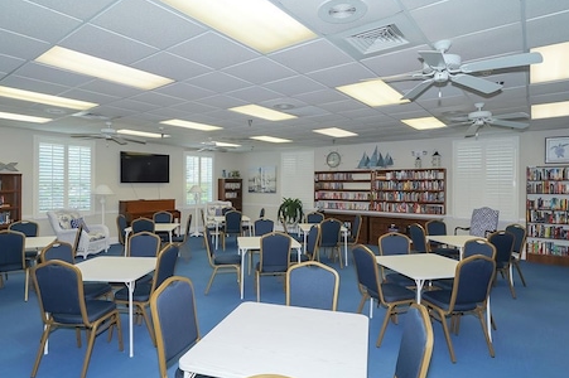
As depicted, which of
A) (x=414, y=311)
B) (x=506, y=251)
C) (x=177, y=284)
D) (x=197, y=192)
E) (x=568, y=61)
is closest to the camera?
(x=414, y=311)

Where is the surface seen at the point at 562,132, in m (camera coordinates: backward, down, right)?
(-7.59, -1.16, 5.70)

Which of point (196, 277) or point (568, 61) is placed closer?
point (568, 61)

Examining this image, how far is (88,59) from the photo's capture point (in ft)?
12.6

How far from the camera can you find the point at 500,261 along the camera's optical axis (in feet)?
16.8

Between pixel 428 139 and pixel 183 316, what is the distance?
8.36m

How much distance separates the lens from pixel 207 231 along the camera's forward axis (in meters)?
5.61

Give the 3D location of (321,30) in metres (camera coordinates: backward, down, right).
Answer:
(-2.95, -1.27, 0.29)

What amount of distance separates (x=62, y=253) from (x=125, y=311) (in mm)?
999

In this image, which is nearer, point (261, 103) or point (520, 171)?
point (261, 103)

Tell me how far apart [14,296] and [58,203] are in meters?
4.06

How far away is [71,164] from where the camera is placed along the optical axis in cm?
885

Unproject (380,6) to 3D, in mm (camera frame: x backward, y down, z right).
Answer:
(-2538, -1264, 663)

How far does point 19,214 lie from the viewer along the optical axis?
7.61 m

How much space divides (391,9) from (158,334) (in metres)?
2.58

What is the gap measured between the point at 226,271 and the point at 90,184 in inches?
193

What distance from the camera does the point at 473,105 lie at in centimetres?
547

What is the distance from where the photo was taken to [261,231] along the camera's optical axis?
7.20m

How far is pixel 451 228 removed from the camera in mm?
9084

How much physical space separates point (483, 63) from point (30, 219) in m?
8.98

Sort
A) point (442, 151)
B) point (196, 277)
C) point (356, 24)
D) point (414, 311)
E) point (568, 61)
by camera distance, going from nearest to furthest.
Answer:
point (414, 311), point (356, 24), point (568, 61), point (196, 277), point (442, 151)

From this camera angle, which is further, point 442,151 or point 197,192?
point 197,192

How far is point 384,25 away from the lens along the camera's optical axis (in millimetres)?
2826
